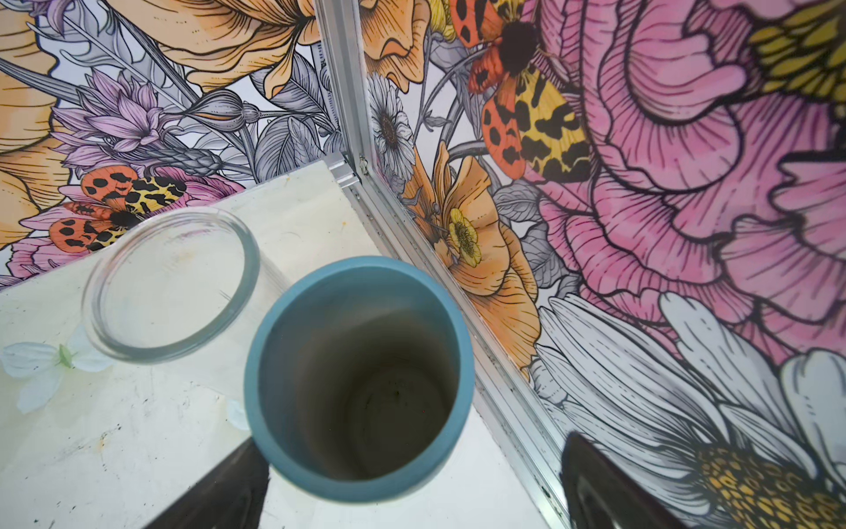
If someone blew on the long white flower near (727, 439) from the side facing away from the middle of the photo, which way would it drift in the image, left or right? left
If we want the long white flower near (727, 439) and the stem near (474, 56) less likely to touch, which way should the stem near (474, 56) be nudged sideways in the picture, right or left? left
